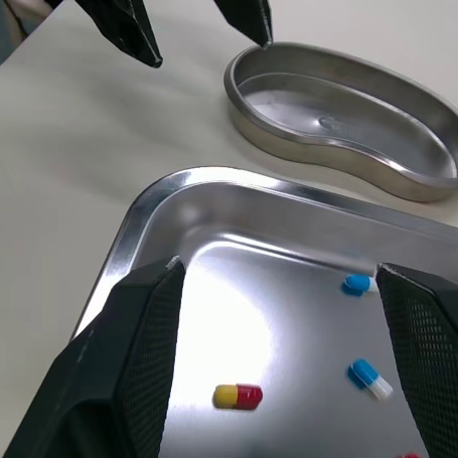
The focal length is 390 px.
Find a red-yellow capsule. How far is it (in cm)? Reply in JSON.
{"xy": [237, 396], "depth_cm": 15.3}
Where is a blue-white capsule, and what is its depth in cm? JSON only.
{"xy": [368, 374], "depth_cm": 17.4}
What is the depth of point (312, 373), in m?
0.172
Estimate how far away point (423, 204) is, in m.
0.255
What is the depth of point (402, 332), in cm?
8.8
